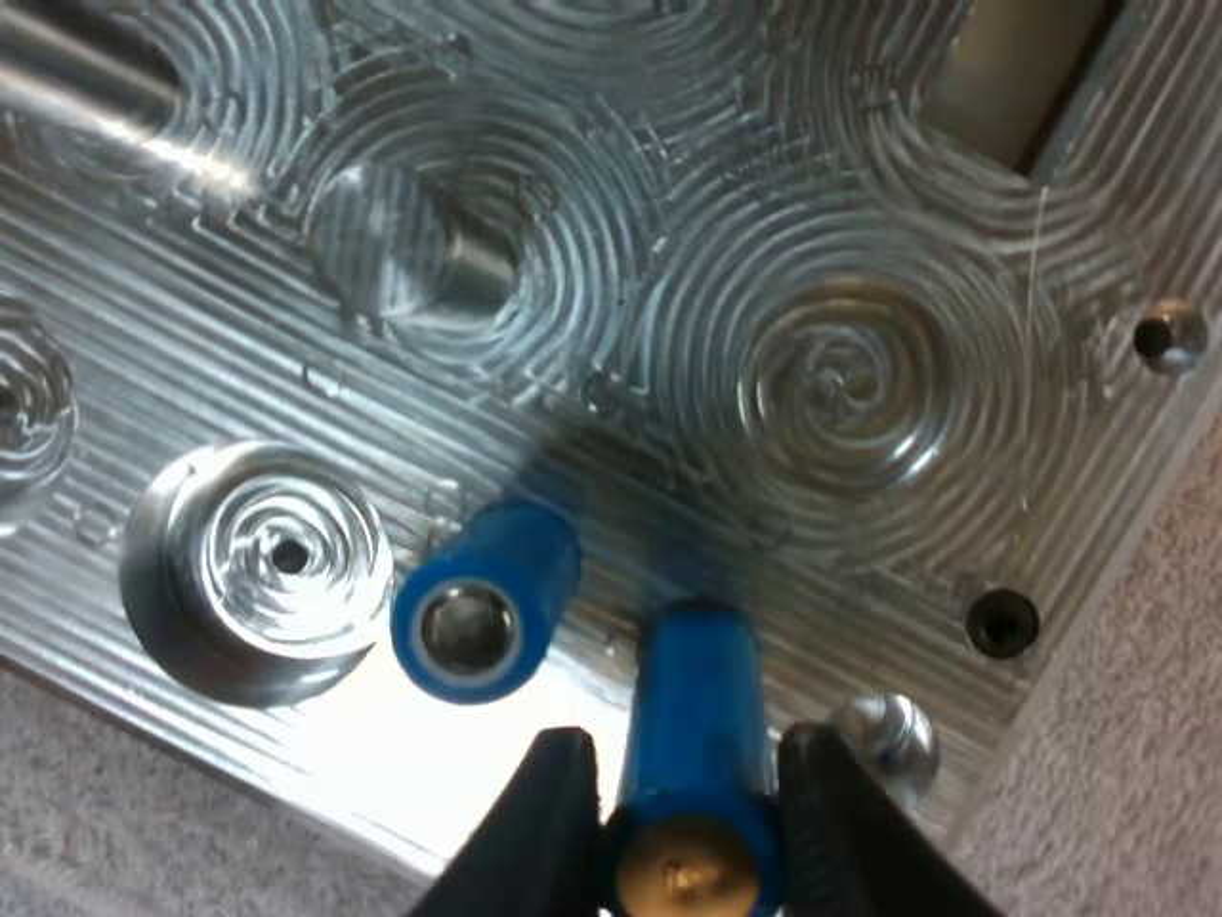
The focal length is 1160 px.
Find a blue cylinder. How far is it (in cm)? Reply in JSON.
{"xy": [478, 612], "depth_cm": 13.1}
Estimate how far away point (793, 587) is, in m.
0.174
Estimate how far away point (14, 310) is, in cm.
17.1
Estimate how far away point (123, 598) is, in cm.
17.7
